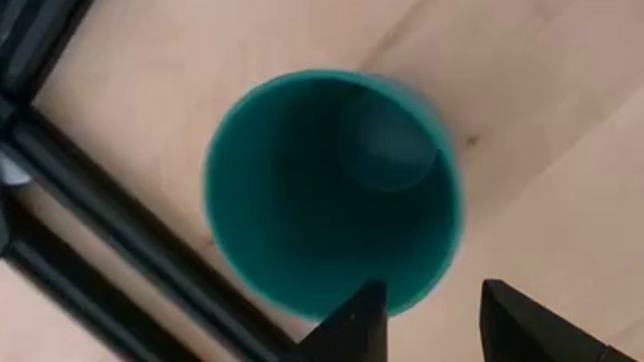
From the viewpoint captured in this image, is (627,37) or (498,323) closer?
(498,323)

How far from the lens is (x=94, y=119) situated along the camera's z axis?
27.3cm

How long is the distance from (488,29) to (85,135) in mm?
203

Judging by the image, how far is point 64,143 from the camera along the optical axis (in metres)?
0.28

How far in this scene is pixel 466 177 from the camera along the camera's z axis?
0.23 m

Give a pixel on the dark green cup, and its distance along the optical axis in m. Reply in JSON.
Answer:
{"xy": [331, 192], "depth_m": 0.229}

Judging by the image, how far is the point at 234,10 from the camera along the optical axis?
239 millimetres

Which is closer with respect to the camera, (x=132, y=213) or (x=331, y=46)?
(x=331, y=46)

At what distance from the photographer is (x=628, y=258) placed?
21.7cm

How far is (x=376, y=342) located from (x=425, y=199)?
0.15 meters

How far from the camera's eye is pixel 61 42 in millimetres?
261

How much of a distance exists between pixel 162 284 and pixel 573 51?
22.6 centimetres

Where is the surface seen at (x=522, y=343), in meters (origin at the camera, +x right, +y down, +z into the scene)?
(0.031, 0.025, 0.076)

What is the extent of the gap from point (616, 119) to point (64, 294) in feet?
0.97

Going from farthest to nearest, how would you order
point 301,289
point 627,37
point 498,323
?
point 627,37 → point 301,289 → point 498,323

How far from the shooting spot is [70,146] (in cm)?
28.1

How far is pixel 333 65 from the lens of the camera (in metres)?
0.23

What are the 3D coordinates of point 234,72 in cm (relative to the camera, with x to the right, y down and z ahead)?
(-3.9, -4.9, 24.7)
